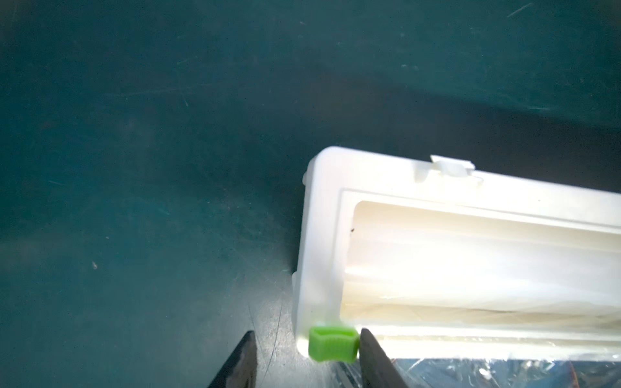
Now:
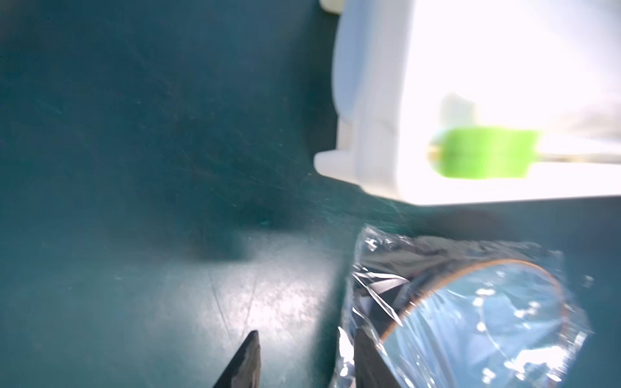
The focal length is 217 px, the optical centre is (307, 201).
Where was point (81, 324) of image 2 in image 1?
[172, 335]
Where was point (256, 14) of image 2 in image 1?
[278, 135]
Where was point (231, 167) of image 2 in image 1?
[264, 229]
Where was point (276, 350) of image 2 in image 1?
[300, 365]
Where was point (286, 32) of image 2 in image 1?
[297, 141]
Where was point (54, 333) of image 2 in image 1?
[157, 340]
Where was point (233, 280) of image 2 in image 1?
[267, 308]
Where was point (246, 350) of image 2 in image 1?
on the gripper
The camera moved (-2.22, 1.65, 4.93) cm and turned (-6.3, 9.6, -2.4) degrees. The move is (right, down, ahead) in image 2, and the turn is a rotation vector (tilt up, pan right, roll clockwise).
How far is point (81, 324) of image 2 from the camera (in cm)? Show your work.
In image 1: (172, 335)
Lens distortion: small, but non-square pixels can throw off triangulation
Depth by eye ≈ 11.1 cm
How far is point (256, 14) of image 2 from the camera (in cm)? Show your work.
In image 1: (278, 135)
Lens distortion: small, but non-square pixels can throw off triangulation
Depth by eye ≈ 10.1 cm
